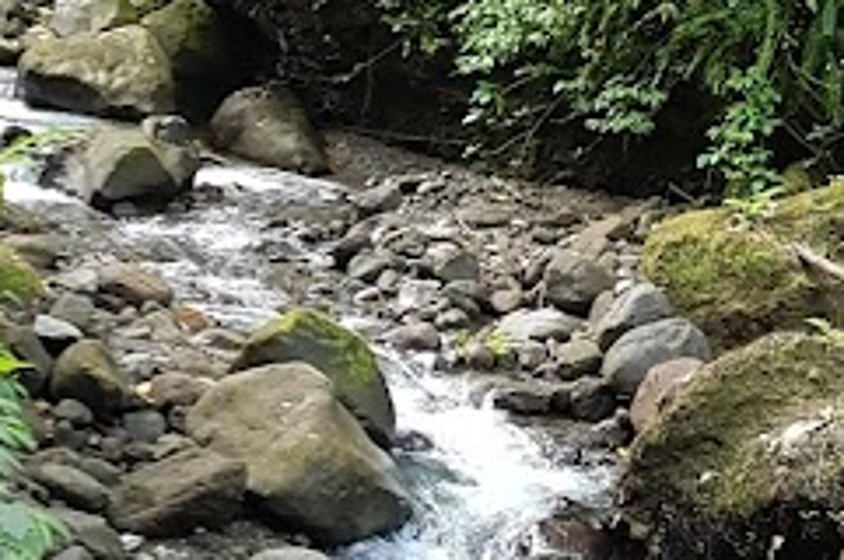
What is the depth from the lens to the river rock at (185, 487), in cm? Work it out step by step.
Edges: (108, 510), (245, 478)
True size parallel to the image plane ~ 39.9 cm
Apparent size = sqrt((245 - 108)**2 + (510 - 478)**2) = 141 px
Focal length ~ 1840 px
Depth = focal length * true size / apparent size = 1840 * 39.9 / 141 = 520.7 cm
